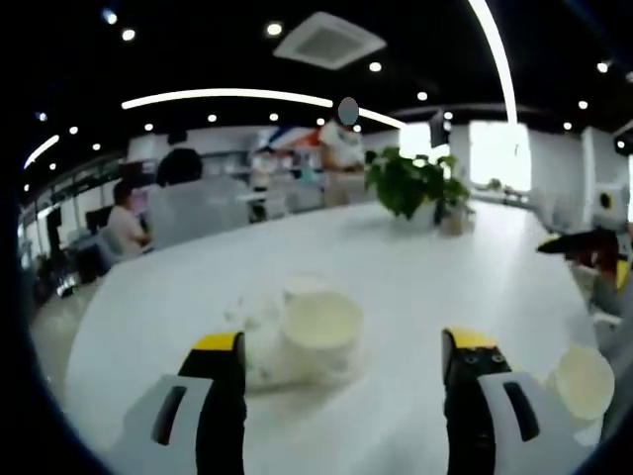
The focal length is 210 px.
Question: The spot at pixel column 282, row 403: less than 40 centimeters from camera? Yes or no?
Answer: yes

Question: Depth check: is the spot at pixel column 196, row 260 in front of the spot at pixel column 241, row 321 from the camera's point of view? Yes or no?
Answer: no

Question: For this photo, is the spot at pixel column 306, row 350 or the spot at pixel column 467, row 260 closer to the camera?
Answer: the spot at pixel column 306, row 350

Question: how far the spot at pixel column 241, row 321 from the spot at pixel column 467, row 260
Answer: 49.9 centimeters

Question: How far away from the viewer does the spot at pixel column 419, row 253 sit?
Answer: 51.9 centimeters

